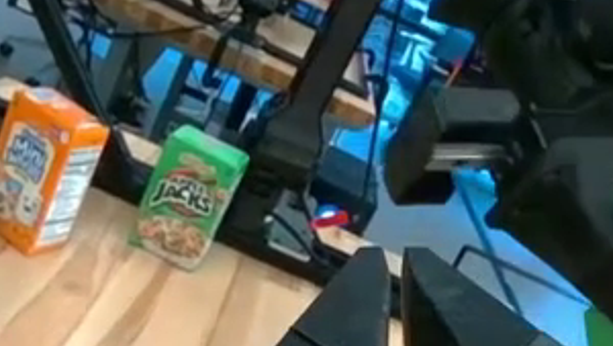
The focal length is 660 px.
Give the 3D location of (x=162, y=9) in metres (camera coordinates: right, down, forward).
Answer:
(-0.400, -0.458, 1.885)

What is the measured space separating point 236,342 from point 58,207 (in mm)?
190

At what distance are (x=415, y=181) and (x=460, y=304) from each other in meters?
0.166

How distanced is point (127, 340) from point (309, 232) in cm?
31.1

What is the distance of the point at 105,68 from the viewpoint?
73.54 inches

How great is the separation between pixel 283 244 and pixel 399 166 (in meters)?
0.511

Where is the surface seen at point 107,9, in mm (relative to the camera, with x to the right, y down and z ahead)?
(-539, -445, 1840)

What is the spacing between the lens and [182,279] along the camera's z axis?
64.5cm

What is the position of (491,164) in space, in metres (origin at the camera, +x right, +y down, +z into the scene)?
(0.072, -0.003, 0.256)

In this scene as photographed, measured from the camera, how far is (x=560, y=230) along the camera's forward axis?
246 mm

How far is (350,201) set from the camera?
2.329m

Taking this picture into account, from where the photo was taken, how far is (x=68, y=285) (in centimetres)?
56.1

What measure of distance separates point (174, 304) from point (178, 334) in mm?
44

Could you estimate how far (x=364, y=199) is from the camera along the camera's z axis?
91.23 inches

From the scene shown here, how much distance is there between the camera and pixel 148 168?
76.6 centimetres

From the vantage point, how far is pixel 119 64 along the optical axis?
1860 mm

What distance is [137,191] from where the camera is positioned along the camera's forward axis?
73.3 centimetres
